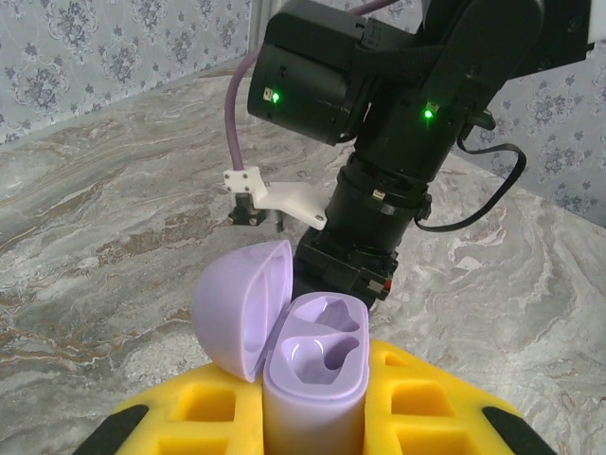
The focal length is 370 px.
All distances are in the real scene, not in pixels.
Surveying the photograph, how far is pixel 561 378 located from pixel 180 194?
0.435m

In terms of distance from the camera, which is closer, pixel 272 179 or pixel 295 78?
pixel 295 78

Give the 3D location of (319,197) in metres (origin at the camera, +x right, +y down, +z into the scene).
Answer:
(0.013, -0.021, 0.259)

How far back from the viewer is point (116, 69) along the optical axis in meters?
0.529

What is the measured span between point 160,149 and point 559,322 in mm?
510

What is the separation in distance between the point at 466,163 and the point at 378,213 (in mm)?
441

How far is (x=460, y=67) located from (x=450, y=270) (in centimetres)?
29.9

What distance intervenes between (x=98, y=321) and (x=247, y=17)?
638 mm

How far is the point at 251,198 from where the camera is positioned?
10.09 inches

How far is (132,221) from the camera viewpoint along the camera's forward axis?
383 mm

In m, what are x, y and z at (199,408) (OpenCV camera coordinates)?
(-0.020, 0.034, 0.071)

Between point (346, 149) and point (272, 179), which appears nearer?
point (272, 179)

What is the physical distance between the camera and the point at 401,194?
0.721 ft

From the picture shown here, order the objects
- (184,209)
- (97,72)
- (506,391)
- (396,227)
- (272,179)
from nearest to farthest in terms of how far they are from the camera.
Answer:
(396,227)
(506,391)
(184,209)
(272,179)
(97,72)

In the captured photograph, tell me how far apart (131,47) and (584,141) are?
2.256 ft

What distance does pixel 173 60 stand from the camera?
0.609m

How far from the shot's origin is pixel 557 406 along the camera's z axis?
33.2 cm

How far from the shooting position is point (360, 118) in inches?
8.11

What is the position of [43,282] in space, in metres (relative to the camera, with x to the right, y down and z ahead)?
(-0.223, 0.047, 0.318)

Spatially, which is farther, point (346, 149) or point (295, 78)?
point (346, 149)

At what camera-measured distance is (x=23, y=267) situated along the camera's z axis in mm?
324

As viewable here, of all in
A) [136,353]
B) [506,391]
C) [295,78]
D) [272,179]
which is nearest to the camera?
[295,78]

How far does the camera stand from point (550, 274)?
0.454m
